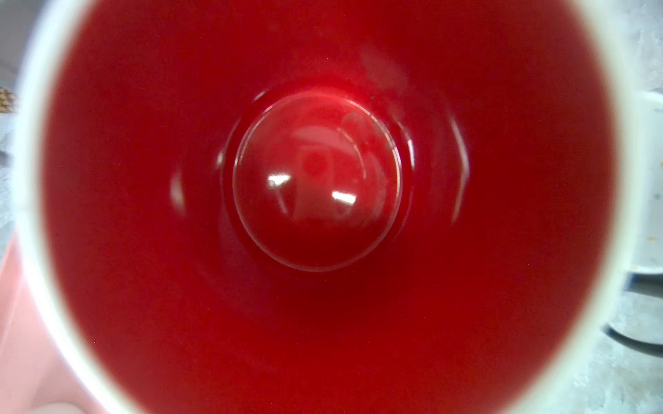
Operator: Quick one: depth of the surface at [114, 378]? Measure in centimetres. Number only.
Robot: 4.9
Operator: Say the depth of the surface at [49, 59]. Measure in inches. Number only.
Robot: 1.9
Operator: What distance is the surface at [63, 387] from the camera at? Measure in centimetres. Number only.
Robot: 19.2
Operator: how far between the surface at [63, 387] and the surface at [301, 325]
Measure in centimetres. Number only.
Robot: 24.6
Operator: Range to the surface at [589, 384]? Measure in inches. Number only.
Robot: 8.7
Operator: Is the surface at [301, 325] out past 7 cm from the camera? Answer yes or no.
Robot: Yes
